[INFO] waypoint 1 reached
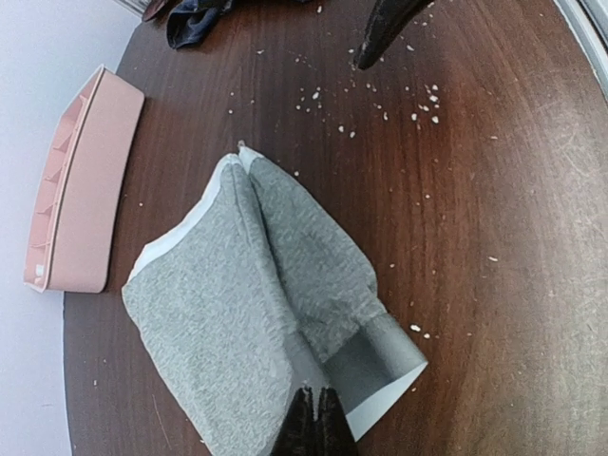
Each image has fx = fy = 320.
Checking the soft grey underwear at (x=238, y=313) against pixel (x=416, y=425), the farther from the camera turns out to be the soft grey underwear at (x=238, y=313).
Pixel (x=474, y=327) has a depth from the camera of 14 centimetres.
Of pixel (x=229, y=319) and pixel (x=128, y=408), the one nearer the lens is pixel (x=229, y=319).
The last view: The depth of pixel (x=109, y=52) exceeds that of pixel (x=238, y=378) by 35 centimetres.
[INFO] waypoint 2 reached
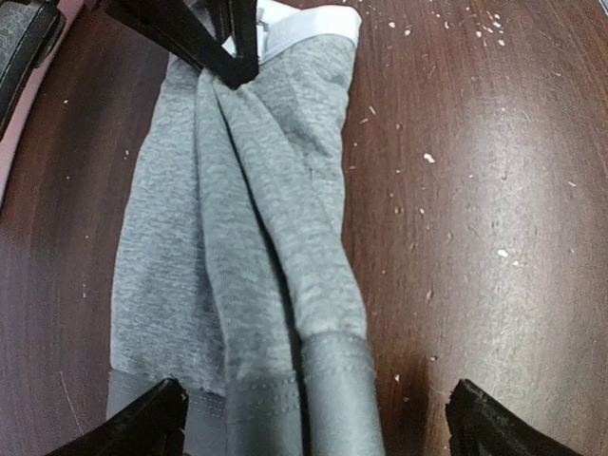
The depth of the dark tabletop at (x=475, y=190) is 12 centimetres.
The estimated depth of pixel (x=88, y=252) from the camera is 15 centimetres.
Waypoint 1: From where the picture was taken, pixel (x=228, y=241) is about 21 centimetres away.
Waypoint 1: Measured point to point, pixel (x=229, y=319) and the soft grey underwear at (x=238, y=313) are 1 centimetre apart.
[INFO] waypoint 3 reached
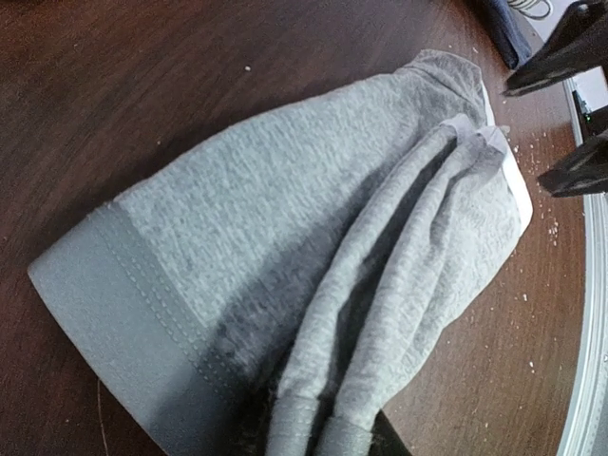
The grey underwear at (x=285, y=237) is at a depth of 10 centimetres.
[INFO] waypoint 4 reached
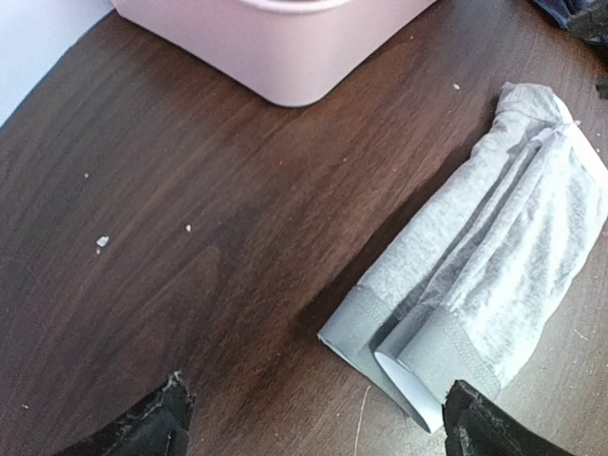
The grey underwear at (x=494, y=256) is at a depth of 14 centimetres.
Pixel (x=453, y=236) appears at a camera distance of 15 centimetres.
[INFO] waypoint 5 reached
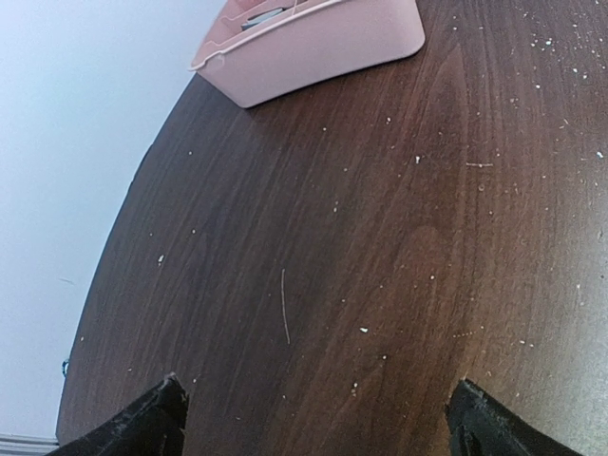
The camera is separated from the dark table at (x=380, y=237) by 21 centimetres.
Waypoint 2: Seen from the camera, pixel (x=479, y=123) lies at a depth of 13 centimetres.
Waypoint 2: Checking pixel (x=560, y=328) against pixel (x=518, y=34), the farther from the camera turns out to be pixel (x=518, y=34).
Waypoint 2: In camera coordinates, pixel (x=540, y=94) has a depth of 12 centimetres.
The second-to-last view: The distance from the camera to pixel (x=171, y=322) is 15 centimetres.
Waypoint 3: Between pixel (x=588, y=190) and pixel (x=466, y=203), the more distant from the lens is pixel (x=466, y=203).
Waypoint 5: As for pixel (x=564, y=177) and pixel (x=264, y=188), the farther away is pixel (x=264, y=188).
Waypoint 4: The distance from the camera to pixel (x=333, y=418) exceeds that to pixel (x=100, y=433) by 9 centimetres.
